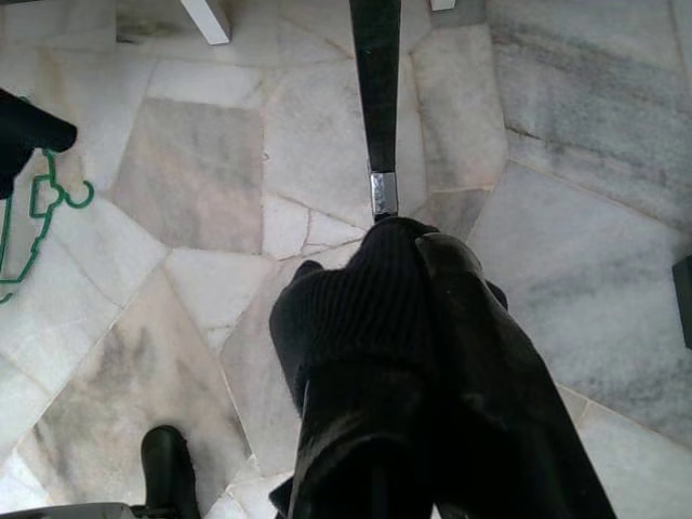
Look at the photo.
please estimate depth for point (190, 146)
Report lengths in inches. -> around 28.7 in
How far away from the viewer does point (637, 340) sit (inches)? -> around 24.2 in
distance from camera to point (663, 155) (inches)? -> around 25.7 in
